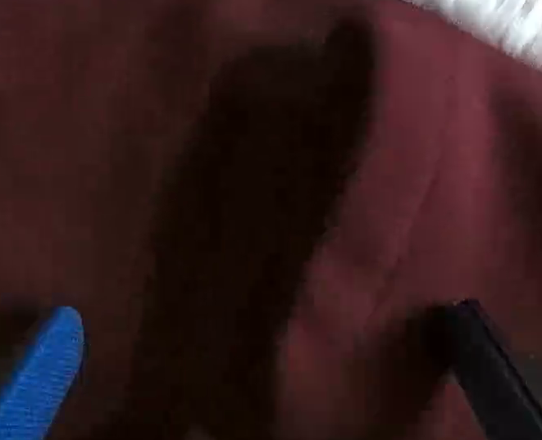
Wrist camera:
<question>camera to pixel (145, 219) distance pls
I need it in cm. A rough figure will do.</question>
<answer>16 cm</answer>
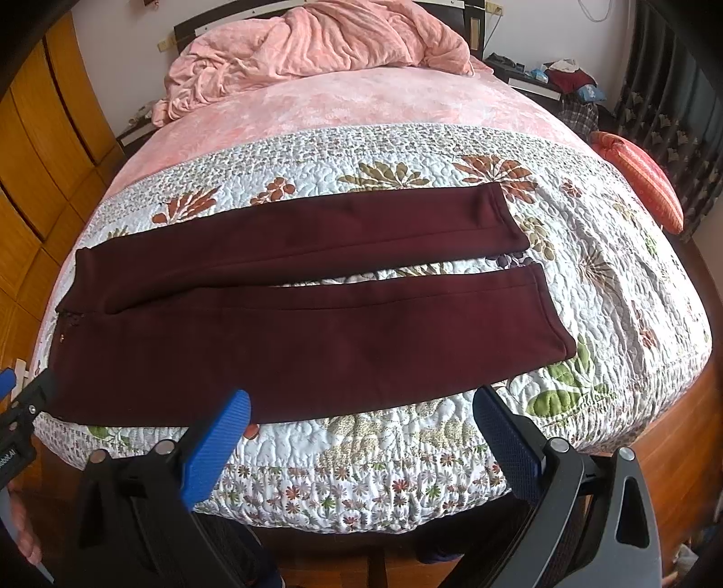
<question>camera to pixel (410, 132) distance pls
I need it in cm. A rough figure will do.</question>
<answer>52 cm</answer>
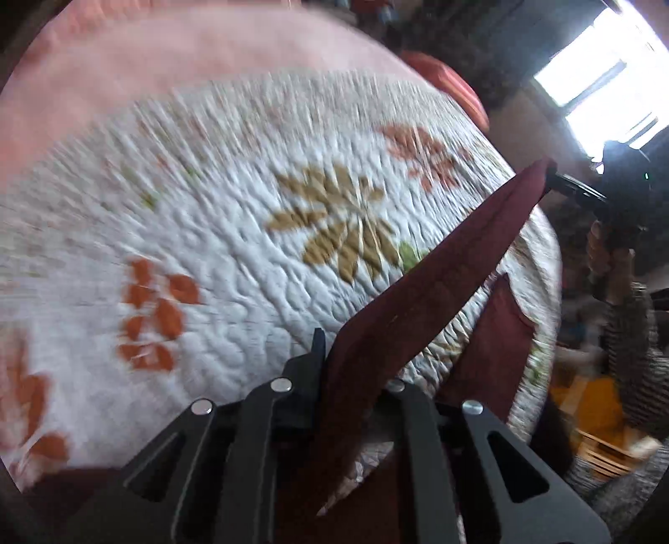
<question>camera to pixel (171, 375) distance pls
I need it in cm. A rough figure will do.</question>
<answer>14 cm</answer>
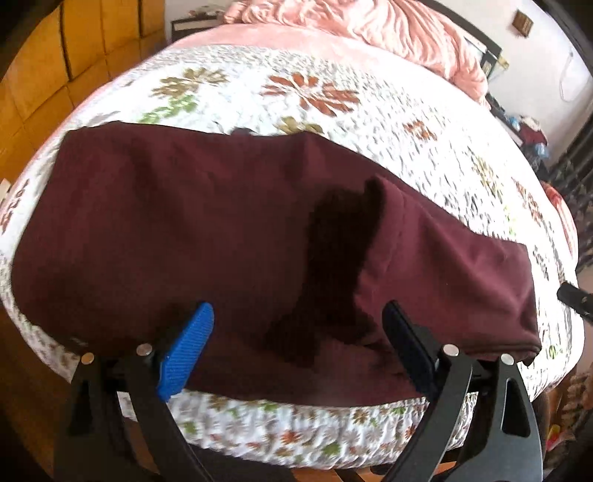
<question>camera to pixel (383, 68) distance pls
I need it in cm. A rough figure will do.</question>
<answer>54 cm</answer>
